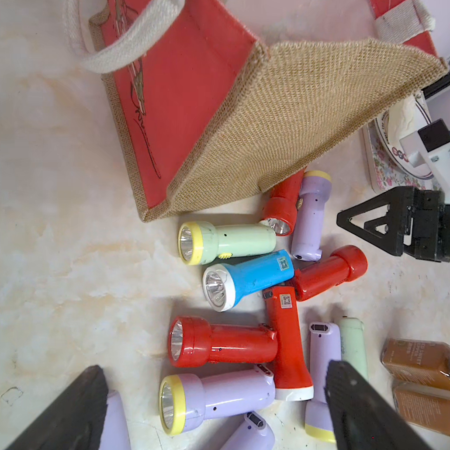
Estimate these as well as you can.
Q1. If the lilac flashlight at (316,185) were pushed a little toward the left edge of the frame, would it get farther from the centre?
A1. no

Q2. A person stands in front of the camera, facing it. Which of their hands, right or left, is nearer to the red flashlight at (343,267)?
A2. left

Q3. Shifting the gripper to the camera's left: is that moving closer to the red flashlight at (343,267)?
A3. no

